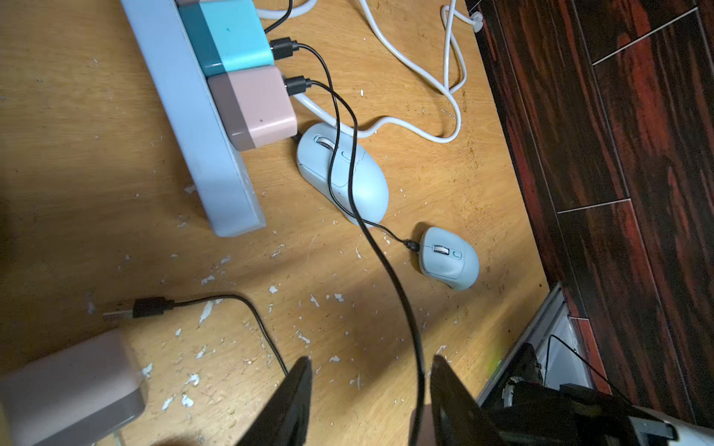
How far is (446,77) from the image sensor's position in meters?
0.36

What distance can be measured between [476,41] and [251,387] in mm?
685

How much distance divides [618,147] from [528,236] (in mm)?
196

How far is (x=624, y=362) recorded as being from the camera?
1.623ft

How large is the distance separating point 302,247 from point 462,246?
196mm

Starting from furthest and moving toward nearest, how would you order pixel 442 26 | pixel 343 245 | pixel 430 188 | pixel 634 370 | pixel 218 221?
pixel 634 370 → pixel 442 26 → pixel 430 188 → pixel 343 245 → pixel 218 221

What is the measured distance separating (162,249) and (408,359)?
24.3 centimetres

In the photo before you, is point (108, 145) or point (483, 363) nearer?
point (108, 145)

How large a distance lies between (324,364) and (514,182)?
482mm

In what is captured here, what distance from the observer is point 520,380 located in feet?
1.23

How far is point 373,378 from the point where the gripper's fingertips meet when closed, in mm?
173

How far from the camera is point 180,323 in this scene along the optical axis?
0.16 m

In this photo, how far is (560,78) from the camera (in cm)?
45.8

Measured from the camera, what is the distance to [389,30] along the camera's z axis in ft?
1.12

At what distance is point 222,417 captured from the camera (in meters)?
0.17

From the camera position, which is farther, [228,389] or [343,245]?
[343,245]

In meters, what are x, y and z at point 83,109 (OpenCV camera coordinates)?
(-0.172, -0.066, 0.152)

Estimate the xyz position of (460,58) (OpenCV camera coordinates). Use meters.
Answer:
(0.165, -0.272, 0.436)

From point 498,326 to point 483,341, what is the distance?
0.04m

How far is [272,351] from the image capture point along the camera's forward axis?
0.637 feet

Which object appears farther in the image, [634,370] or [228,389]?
[634,370]

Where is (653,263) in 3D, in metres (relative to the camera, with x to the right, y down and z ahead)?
(0.495, 0.061, 0.431)

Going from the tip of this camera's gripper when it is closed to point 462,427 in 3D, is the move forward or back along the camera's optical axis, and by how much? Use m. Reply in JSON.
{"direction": "back", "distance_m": 0.030}

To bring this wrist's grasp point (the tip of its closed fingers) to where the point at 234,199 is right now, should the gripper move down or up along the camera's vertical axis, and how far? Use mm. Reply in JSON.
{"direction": "up", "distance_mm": 65}

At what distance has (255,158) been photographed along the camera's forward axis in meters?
0.21

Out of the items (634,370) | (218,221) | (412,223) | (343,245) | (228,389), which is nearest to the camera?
(218,221)

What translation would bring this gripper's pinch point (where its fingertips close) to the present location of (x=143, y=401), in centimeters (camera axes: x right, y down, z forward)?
(-11.9, 3.7, 3.8)
